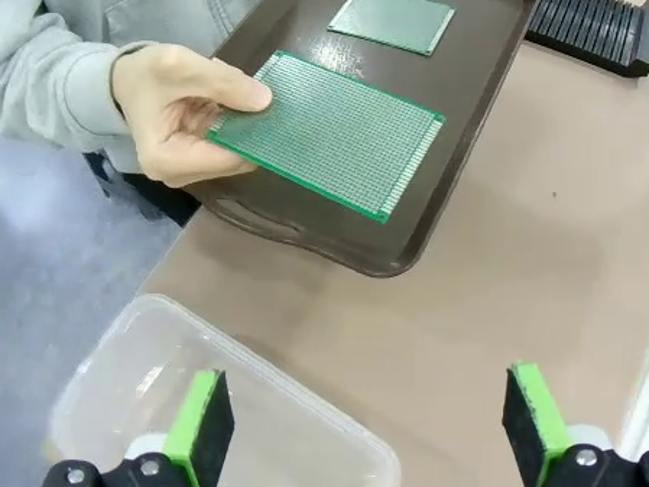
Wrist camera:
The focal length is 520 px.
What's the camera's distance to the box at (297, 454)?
53 centimeters
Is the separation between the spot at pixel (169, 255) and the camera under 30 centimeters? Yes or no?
no
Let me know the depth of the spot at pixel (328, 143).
36 centimeters
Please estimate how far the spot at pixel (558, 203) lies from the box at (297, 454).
44 centimeters
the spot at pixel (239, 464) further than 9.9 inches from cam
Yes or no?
yes
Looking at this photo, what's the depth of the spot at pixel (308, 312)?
60 centimeters
